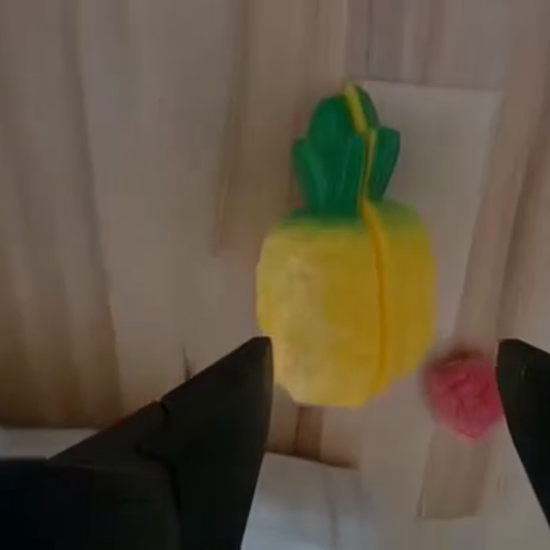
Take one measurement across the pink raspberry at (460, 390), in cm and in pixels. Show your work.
Physical size ≈ 3.2 cm
Edges: (454, 346), (468, 439)
Size in pixels = √((468 - 454)² + (439 - 346)²) = 94 px
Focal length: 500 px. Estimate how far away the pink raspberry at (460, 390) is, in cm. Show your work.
Distance = focal length × physical size / size in pixels = 500 × 3.2 / 94 = 17.0 cm
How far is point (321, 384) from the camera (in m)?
0.116
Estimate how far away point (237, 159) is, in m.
0.136
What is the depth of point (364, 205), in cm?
11.5
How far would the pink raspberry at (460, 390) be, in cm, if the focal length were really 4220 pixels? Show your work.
Distance = focal length × physical size / size in pixels = 4220 × 3.2 / 94 = 143.7 cm
